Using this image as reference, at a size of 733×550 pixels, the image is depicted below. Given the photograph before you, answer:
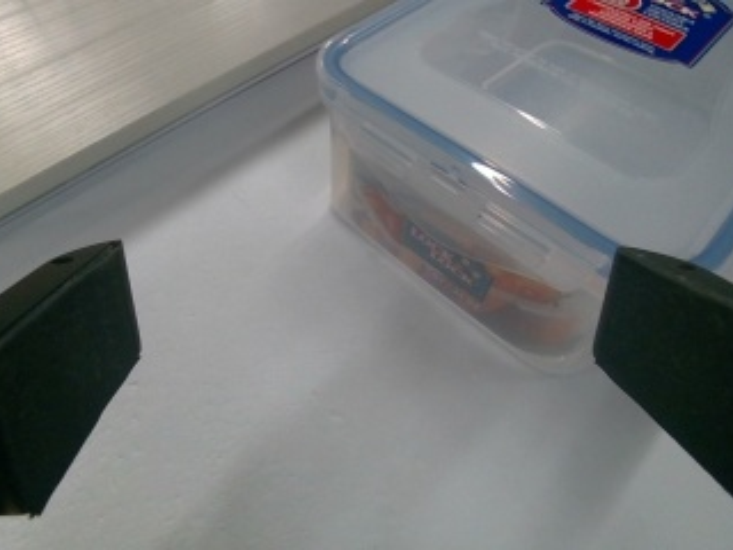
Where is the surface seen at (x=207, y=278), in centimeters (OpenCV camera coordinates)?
(-5.9, 0.1, 18.0)

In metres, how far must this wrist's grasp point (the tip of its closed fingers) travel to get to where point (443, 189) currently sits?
0.042

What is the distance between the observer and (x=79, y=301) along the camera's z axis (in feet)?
0.245

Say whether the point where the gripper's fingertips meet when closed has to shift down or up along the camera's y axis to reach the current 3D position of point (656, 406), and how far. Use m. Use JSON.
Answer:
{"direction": "down", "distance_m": 0.020}

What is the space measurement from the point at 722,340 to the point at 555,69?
104mm

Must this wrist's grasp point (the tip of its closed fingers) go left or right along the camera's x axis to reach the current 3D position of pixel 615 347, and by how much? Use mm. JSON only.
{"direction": "right", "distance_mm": 43}

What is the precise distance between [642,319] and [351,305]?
0.347 ft

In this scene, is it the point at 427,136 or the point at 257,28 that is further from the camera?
the point at 257,28

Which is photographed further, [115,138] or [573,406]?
[115,138]

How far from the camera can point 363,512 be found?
14.1 cm

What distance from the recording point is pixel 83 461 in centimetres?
14.1

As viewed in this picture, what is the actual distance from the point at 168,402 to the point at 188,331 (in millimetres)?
25

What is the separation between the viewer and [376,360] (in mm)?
168

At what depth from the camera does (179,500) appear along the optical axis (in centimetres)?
13.7

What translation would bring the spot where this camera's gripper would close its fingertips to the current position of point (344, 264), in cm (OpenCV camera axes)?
(-1.1, -0.6, 7.7)

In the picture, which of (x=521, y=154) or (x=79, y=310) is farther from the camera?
(x=521, y=154)

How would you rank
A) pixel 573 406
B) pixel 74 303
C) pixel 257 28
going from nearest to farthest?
1. pixel 74 303
2. pixel 573 406
3. pixel 257 28

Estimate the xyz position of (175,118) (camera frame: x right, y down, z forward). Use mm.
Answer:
(-85, -70, 216)

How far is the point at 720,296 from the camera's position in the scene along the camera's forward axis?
0.243 ft

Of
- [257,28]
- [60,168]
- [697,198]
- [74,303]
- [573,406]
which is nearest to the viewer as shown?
[74,303]

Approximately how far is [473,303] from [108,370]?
0.402 feet

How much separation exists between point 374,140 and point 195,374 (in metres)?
0.093

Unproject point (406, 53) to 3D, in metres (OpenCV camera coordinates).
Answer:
(0.012, -0.067, 0.151)

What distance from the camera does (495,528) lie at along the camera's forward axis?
142mm

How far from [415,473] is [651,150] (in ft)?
0.361

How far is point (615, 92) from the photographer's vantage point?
146mm

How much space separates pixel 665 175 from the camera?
12.9 centimetres
